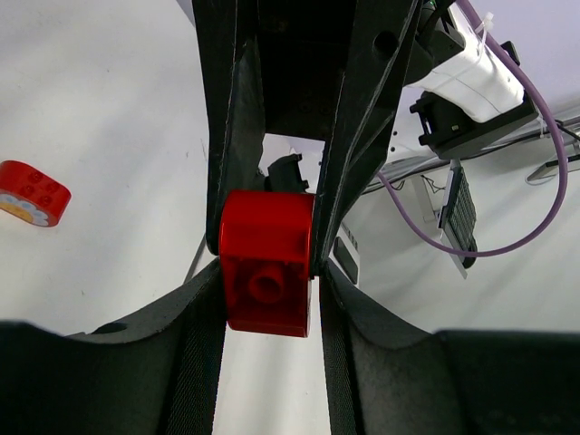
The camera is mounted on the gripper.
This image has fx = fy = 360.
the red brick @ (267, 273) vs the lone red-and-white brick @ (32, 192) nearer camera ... The red brick
